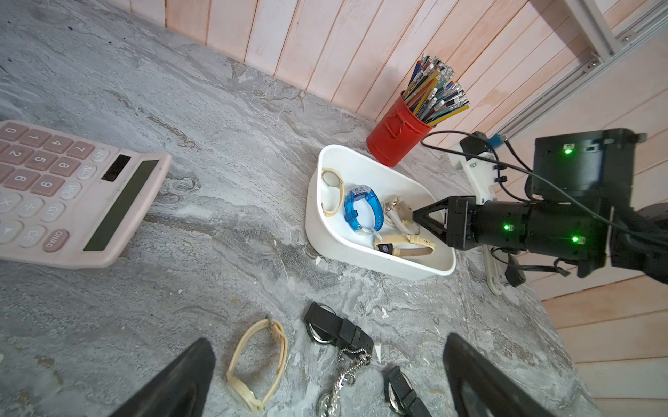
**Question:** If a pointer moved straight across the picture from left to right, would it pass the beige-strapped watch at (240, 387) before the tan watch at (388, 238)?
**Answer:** Yes.

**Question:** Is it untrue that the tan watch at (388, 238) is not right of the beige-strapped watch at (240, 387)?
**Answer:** Yes.

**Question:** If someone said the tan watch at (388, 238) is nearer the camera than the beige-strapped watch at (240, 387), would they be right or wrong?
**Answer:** Wrong.

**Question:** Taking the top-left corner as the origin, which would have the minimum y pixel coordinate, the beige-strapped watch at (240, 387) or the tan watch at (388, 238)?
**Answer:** The tan watch.

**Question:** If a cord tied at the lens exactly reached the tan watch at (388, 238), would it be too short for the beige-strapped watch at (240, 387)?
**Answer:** No.

